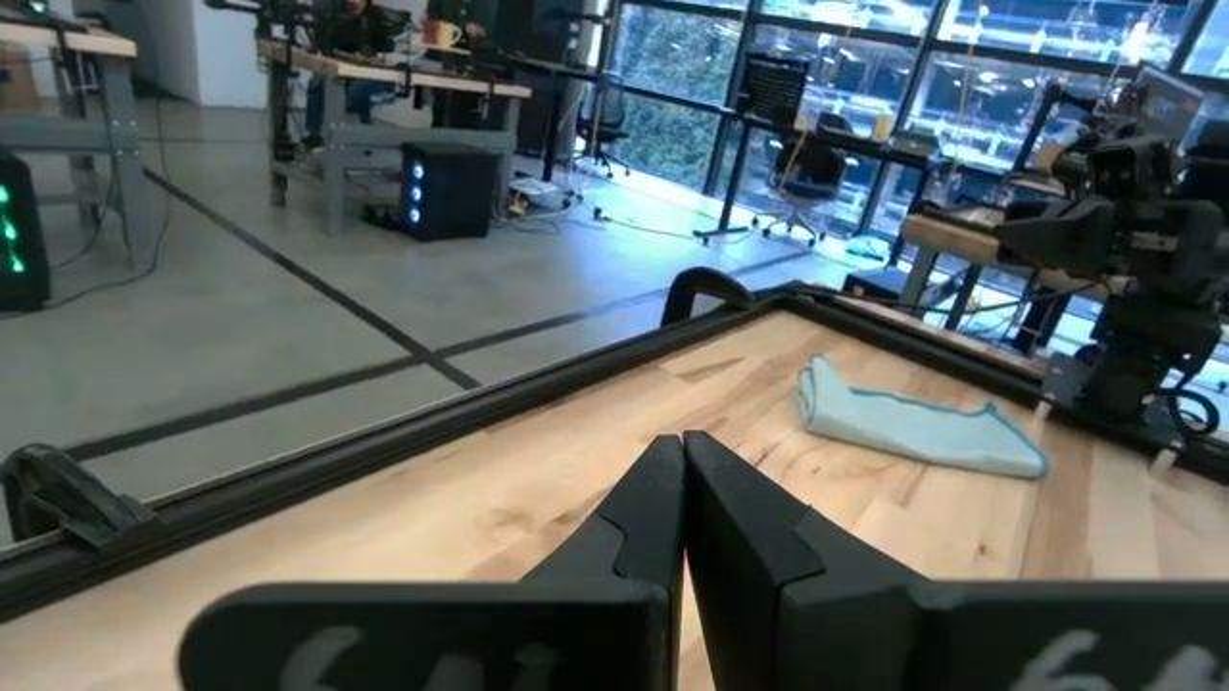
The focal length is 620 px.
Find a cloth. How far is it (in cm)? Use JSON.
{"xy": [880, 421], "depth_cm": 53.1}
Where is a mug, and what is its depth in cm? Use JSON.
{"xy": [442, 31], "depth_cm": 312.5}
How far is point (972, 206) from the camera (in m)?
2.21
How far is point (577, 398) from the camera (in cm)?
49.8
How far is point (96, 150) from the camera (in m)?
2.21
